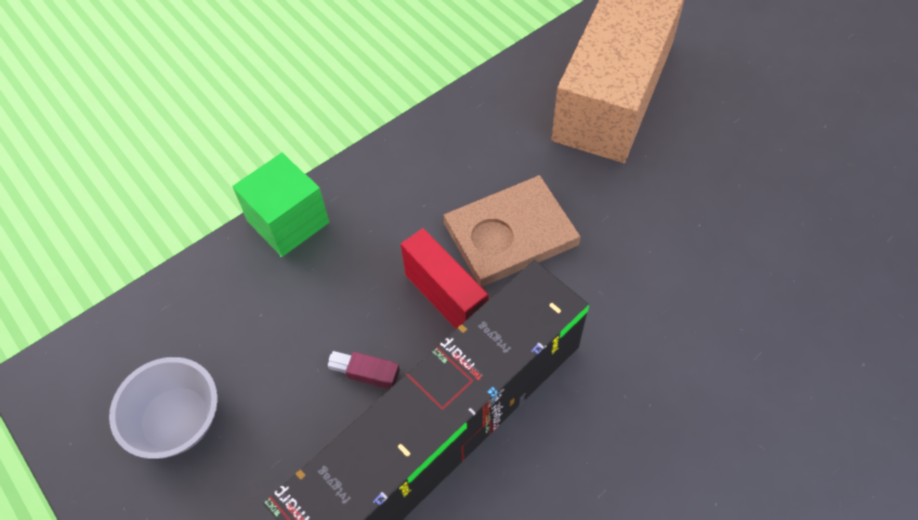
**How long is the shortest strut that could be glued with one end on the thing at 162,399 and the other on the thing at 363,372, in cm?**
8.0

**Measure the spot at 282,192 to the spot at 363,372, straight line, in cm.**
15.5

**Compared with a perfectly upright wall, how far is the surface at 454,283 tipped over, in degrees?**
90

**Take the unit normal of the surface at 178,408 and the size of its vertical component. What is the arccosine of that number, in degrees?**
0

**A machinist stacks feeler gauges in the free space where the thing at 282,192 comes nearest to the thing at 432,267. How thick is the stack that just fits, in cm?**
8.2

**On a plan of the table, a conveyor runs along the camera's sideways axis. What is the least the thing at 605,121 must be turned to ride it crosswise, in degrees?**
25

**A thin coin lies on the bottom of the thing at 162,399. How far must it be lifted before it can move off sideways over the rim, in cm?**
2.4

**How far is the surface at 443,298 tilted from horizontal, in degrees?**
90

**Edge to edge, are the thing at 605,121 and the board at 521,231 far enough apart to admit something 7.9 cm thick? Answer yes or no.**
no

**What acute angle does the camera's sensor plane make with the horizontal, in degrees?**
31

